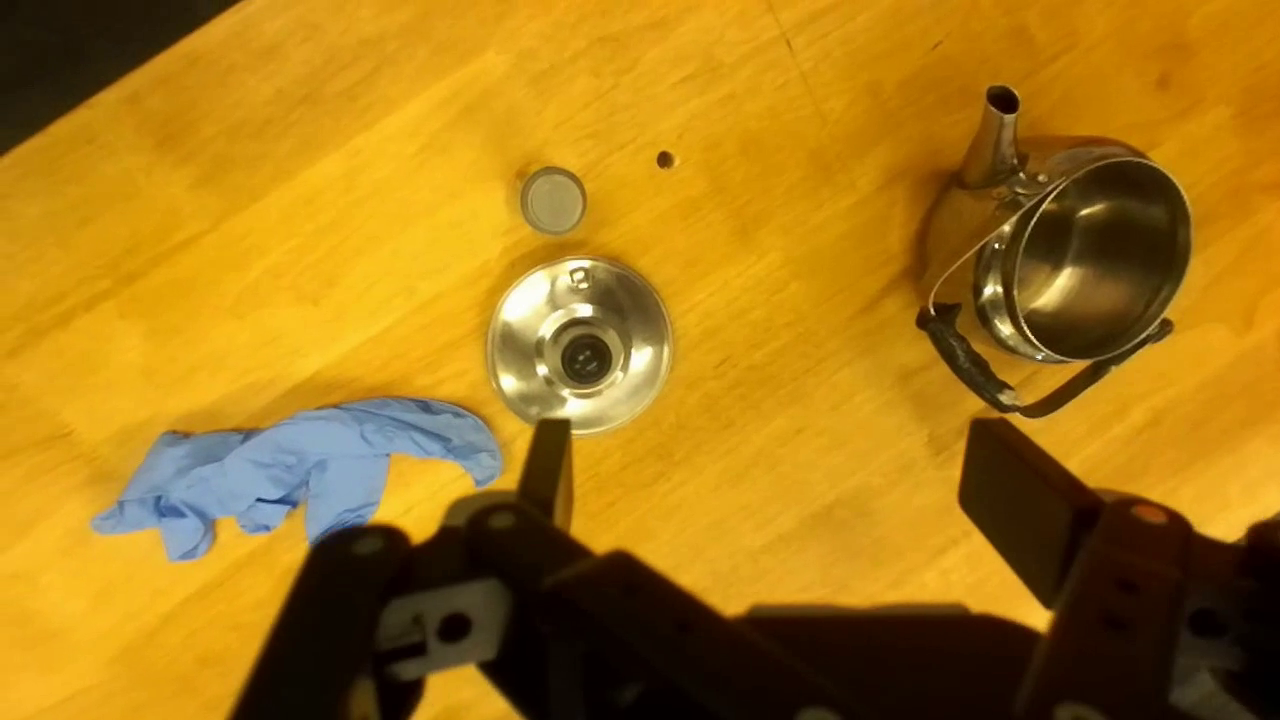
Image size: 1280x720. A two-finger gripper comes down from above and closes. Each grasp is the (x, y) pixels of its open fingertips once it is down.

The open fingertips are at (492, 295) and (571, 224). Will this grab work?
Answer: No

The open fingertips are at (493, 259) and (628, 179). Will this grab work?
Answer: Yes

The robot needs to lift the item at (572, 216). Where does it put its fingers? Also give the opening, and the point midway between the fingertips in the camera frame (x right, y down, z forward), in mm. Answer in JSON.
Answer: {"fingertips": [[511, 235], [586, 157]], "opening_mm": 49, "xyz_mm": [-42, -76, 331]}

